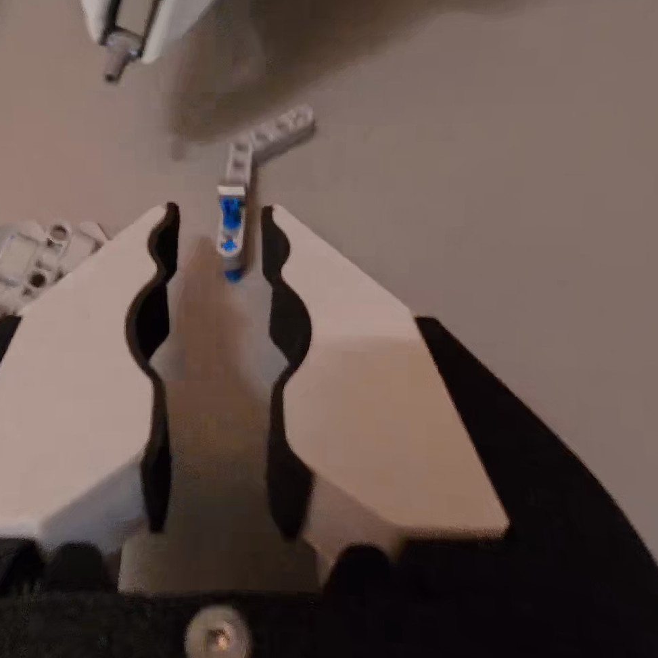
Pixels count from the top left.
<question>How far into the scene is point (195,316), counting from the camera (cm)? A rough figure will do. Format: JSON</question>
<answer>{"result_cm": 16}</answer>
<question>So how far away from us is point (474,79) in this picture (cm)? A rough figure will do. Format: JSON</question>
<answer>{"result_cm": 21}</answer>
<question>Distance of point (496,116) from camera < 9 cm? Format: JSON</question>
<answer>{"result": false}</answer>
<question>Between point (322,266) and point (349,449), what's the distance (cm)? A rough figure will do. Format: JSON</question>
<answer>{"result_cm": 4}</answer>
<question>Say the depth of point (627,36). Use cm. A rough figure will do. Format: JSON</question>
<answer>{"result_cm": 23}</answer>
